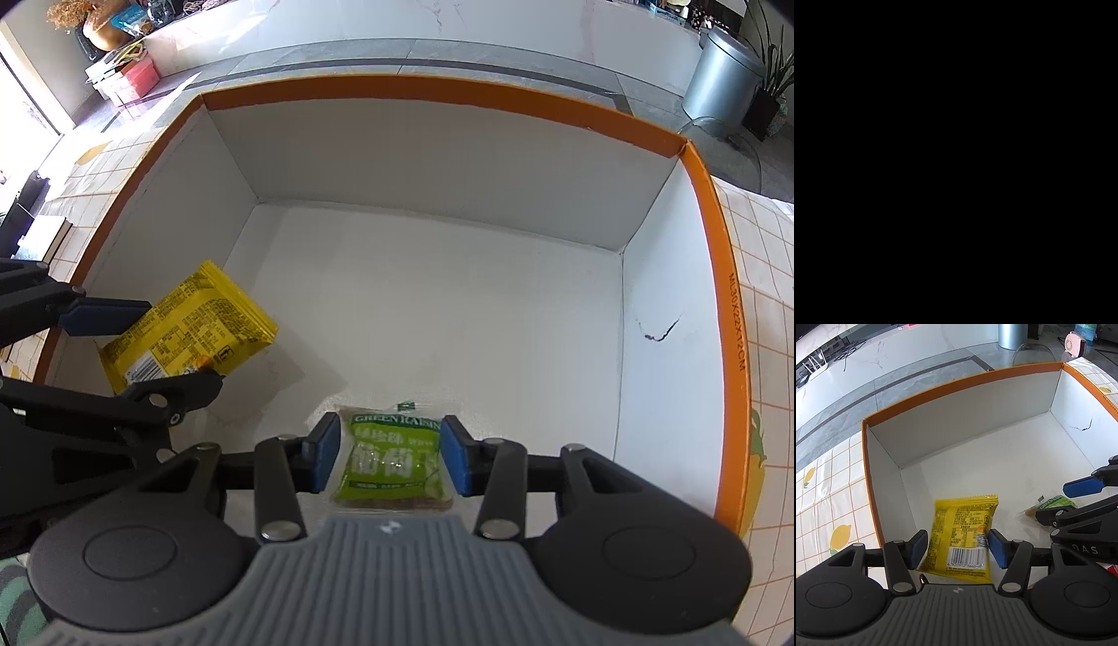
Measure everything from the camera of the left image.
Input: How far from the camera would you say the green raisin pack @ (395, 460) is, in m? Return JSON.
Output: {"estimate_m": 0.143}
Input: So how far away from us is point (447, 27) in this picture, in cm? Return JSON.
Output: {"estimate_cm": 101.5}
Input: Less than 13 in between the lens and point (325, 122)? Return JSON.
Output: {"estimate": true}
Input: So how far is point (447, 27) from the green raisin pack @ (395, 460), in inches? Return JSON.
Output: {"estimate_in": 58.4}
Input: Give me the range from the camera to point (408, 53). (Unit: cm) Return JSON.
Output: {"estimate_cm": 104.9}
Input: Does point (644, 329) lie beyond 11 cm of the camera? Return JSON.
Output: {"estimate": true}
